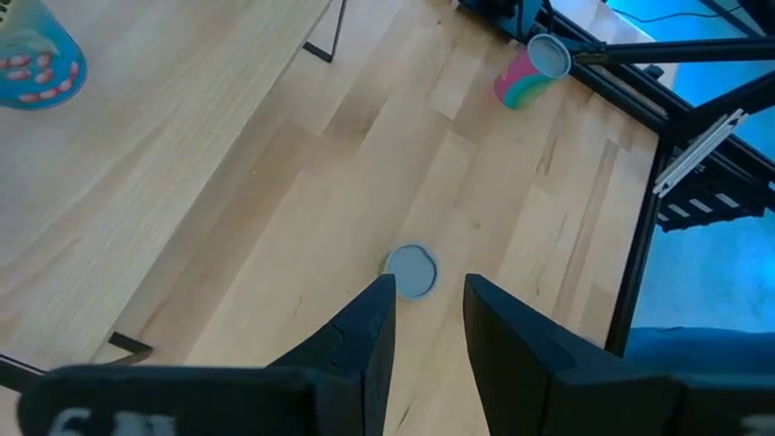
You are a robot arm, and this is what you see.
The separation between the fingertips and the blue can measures 12 inches.
